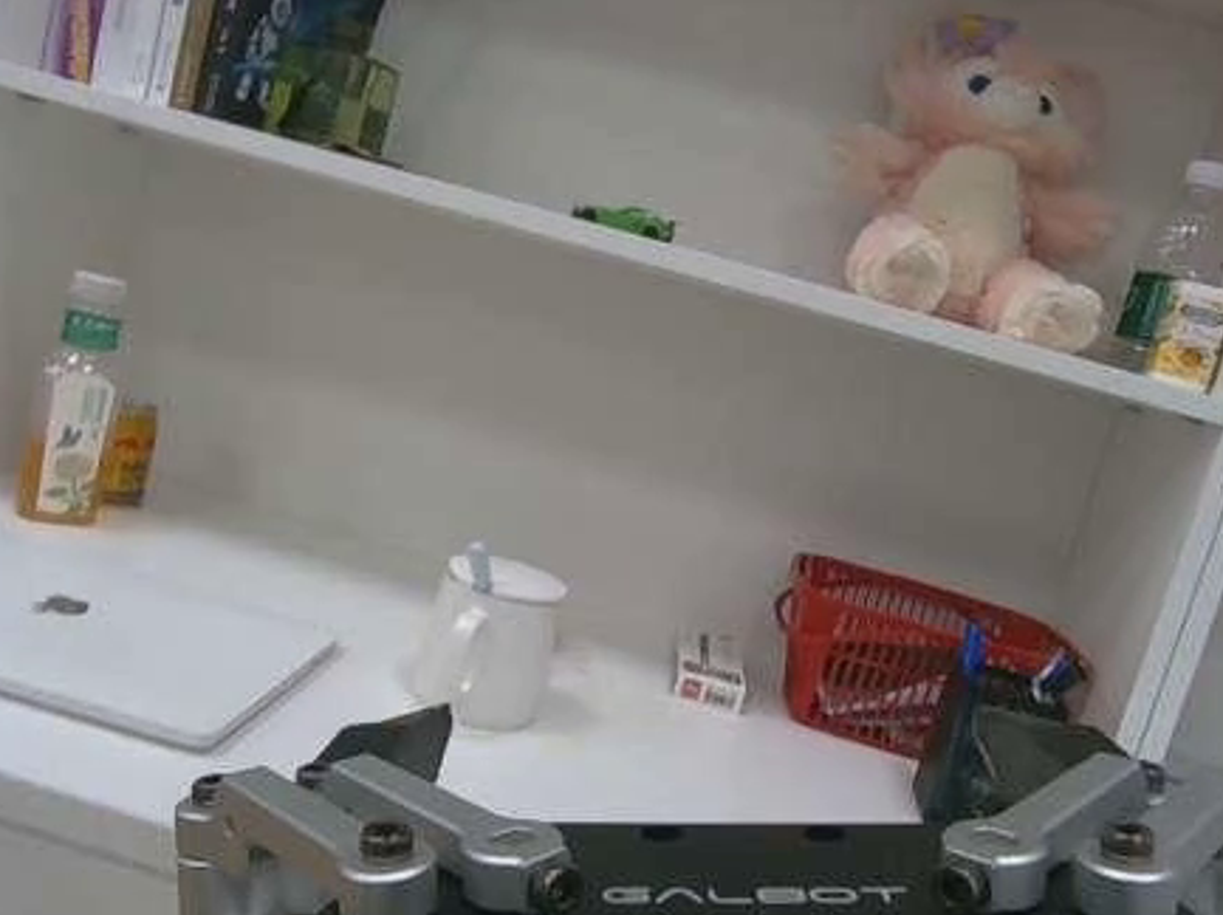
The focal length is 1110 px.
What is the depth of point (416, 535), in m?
1.094
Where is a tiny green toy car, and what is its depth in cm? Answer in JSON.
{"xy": [619, 218], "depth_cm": 85.8}
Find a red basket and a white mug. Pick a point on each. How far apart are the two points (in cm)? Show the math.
Red basket: pixel (916, 650), depth ≈ 87.8 cm
White mug: pixel (487, 636), depth ≈ 72.2 cm
Gap across the image ≈ 31.8 cm
Depth gap = 87.8 - 72.2 = 15.6 cm
Distance = √(gap across the image² + depth gap²) = √(31.8² + 15.6²) = 35.4 cm
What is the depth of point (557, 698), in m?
0.828
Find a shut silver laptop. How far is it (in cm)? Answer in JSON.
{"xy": [43, 622], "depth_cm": 67.5}
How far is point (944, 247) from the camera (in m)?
0.812
